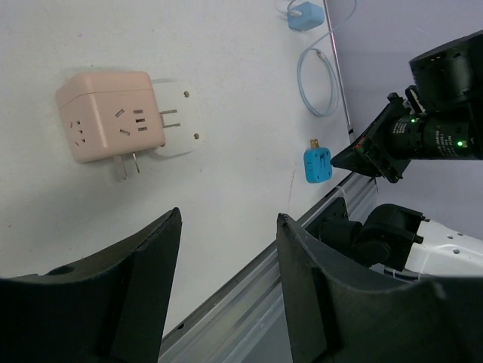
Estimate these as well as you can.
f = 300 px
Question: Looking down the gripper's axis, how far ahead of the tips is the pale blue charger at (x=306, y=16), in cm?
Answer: Roughly 40 cm

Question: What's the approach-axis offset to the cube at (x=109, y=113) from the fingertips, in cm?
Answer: Roughly 8 cm

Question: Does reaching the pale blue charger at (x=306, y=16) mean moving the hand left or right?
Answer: Right

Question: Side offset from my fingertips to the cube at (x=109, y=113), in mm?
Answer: 84 mm to the left

